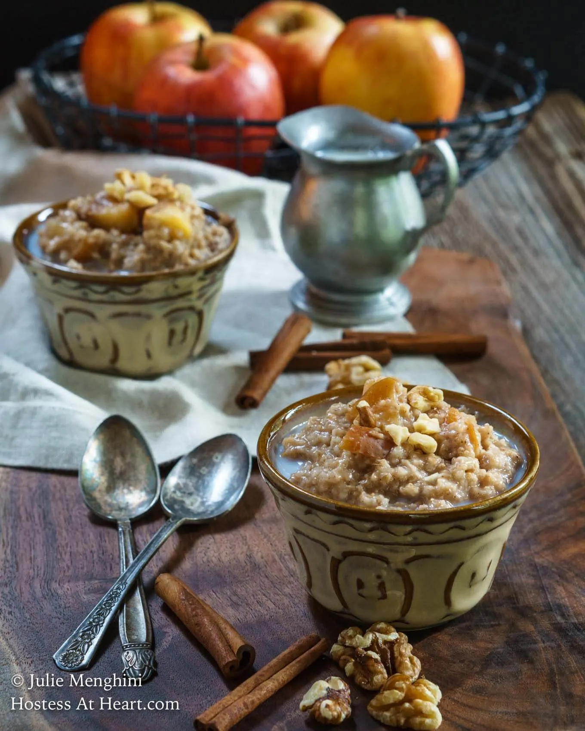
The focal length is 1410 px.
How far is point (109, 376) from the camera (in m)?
0.70
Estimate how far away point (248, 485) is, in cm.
61.4
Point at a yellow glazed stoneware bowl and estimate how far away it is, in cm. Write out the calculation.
Location: (395, 540)
Endpoints: (284, 518), (505, 545)
Apparent span = sqrt((505 - 284)^2 + (545 - 518)^2) = 223 px
Real span: about 8.1 cm
Distance from the camera = focal length * real span / apparent span = 1410 * 8.1 / 223 = 51.2 cm
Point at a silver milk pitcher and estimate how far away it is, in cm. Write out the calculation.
Location: (355, 213)
Endpoints: (351, 322), (360, 112)
Apparent span = sqrt((360 - 351)^2 + (322 - 112)^2) = 210 px
Real span: about 11.2 cm
Distance from the camera = focal length * real span / apparent span = 1410 * 11.2 / 210 = 75.2 cm
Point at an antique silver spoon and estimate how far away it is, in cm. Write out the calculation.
Location: (123, 503)
Endpoints: (112, 417), (143, 680)
Apparent span = sqrt((143 - 112)^2 + (680 - 417)^2) = 265 px
Real span: about 11.3 cm
Distance from the camera = focal length * real span / apparent span = 1410 * 11.3 / 265 = 60.1 cm
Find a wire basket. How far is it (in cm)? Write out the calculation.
Location: (262, 146)
Endpoints: (50, 121), (532, 113)
Apparent span = sqrt((532 - 50)^2 + (121 - 113)^2) = 482 px
Real span: about 31.0 cm
Distance from the camera = focal length * real span / apparent span = 1410 * 31.0 / 482 = 90.7 cm
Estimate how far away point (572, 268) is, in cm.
90.6
